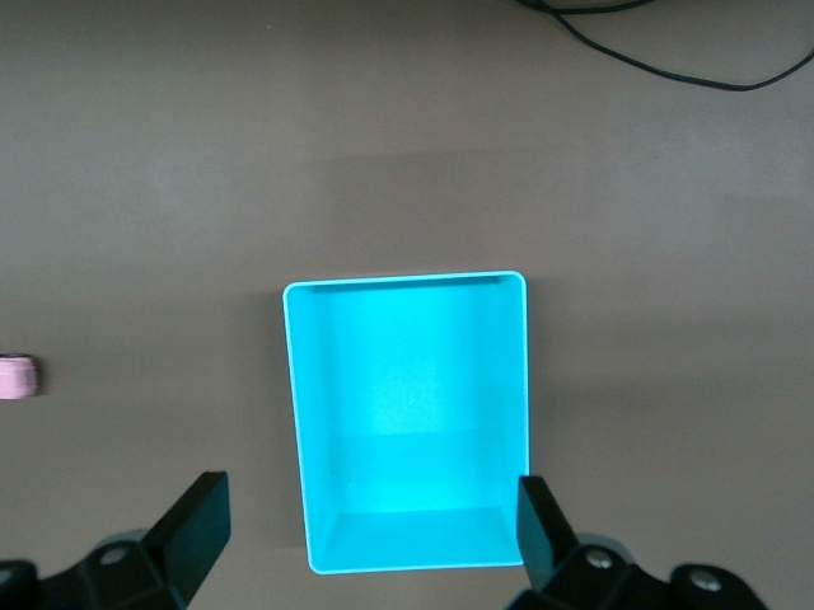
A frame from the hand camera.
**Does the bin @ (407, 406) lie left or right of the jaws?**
right

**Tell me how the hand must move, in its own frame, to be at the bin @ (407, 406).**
1.2cm right, 10.7cm down, 41.4cm forward

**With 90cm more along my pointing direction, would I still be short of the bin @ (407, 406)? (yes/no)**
no

